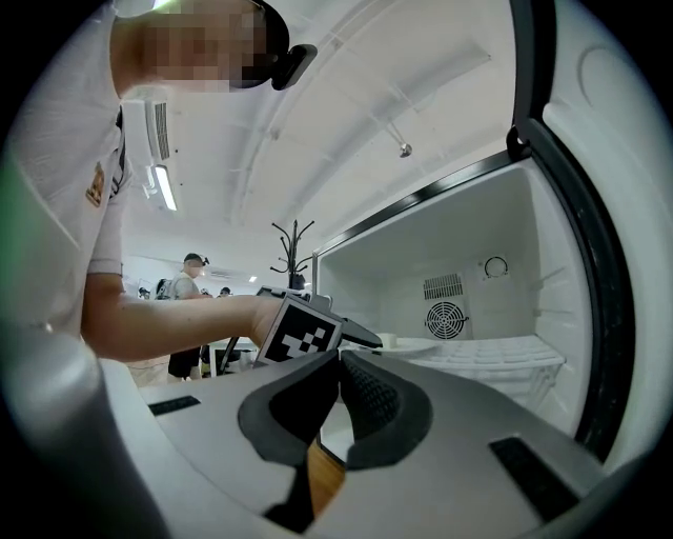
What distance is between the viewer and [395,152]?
2.717 metres

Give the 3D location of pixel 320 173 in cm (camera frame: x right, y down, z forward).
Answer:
(-42.6, -227.8, 327.6)

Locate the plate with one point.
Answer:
[414,344]

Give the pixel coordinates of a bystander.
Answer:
(189, 279)

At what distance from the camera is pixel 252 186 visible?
10.640 ft

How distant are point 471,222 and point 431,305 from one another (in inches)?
8.76

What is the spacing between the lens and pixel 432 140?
2333 mm

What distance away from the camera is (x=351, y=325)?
0.206 m

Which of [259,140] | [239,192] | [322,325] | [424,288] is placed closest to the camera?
[322,325]

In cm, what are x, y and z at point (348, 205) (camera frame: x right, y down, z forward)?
(28.0, -192.9, 436.6)

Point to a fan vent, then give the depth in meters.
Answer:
(446,318), 0.322 meters

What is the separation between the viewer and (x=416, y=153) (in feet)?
8.760

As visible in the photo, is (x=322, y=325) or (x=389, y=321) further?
(x=389, y=321)

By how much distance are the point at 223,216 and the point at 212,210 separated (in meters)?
0.381

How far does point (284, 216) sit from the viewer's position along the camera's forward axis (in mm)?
4614

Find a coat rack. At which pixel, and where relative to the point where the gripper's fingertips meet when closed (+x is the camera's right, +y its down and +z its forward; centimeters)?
[293,248], offset (-35.7, -24.7, 114.8)

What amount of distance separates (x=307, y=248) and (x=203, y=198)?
3.726 m

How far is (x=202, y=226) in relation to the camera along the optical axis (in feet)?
13.732

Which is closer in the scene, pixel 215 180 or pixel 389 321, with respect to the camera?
pixel 389 321

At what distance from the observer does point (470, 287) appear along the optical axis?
287mm

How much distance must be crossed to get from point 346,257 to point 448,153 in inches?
160.06
